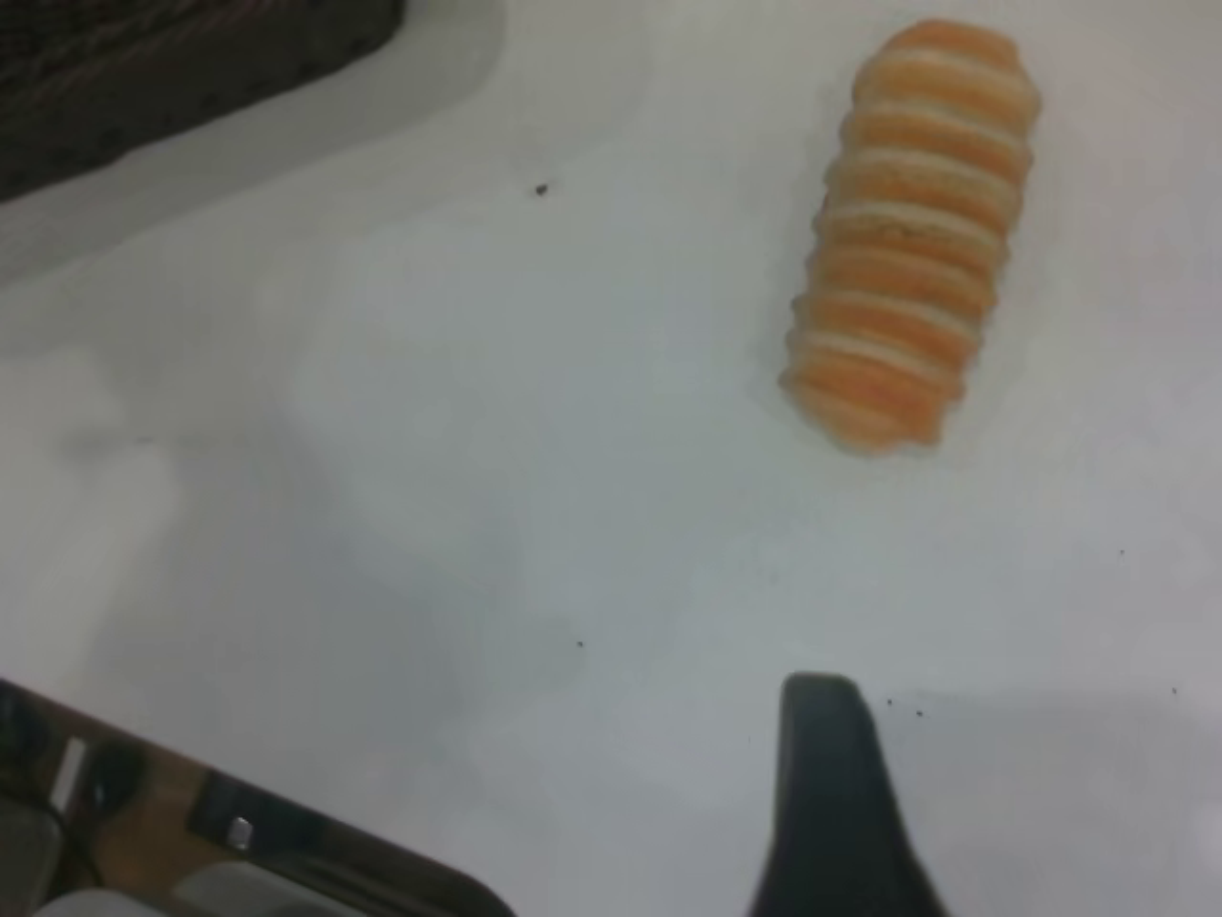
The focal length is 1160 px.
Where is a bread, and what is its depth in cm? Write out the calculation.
Position in the image: (917, 230)
Edges: (818, 212), (1007, 261)
Size in pixels = √((1007 − 818)² + (261 − 212)²) = 195 px
Real size ≈ 6.3 cm
Depth = focal length × real size / size in pixels = 1160 × 6.3 / 195 = 37.5 cm
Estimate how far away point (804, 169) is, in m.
0.432
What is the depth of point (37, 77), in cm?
44.2
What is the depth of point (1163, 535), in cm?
38.0
